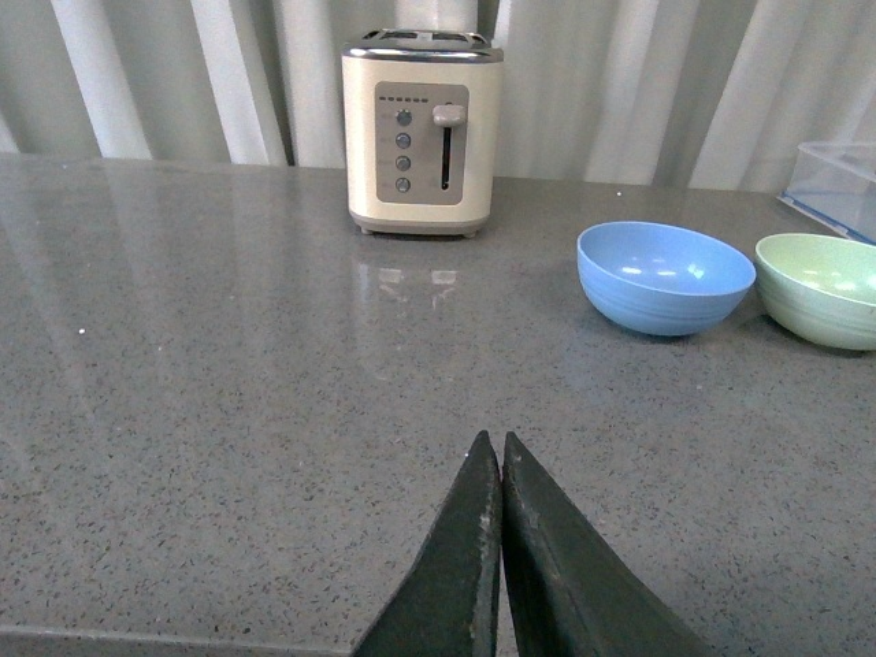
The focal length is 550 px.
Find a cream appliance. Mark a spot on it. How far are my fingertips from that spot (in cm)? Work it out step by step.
Where the fingertips would meet: at (485, 451), depth ≈ 10.2 cm
Cream appliance: at (420, 89), depth ≈ 48.7 cm
Forward = object depth - fingertip depth = 48.7 - 10.2 = 38.5 cm
Right of the fingertips ≈ -2.4 cm
Down from the fingertips ≈ -24.2 cm
Straight-line distance = √(forward² + right² + down²) = √(38.5² + (-2.4)² + (-24.2)²) = 45.5 cm
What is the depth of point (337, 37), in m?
0.694
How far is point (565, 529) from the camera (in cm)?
7.3
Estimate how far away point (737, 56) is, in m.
0.695
